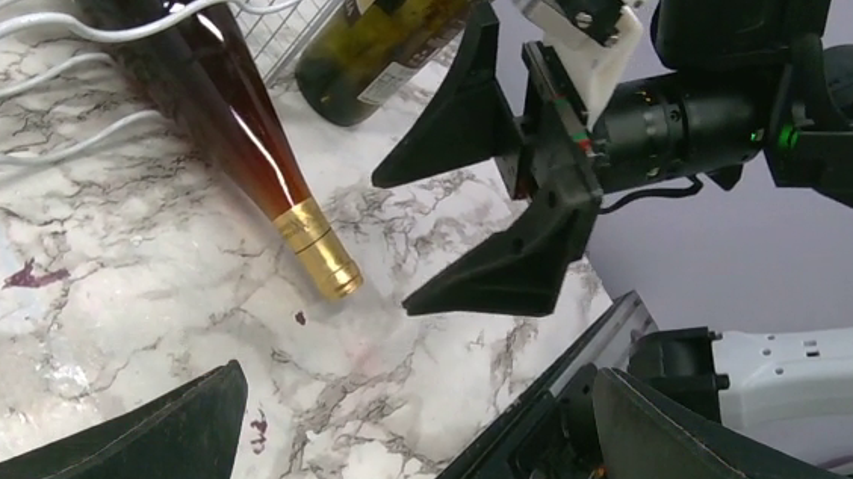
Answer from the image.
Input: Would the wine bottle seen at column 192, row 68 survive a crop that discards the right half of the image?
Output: Yes.
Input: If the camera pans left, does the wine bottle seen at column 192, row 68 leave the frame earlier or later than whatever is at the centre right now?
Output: Later.
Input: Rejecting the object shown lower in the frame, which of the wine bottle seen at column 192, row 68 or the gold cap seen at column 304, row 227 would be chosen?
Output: The wine bottle.
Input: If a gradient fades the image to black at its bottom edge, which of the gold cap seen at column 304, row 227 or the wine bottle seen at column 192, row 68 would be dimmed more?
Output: The gold cap.
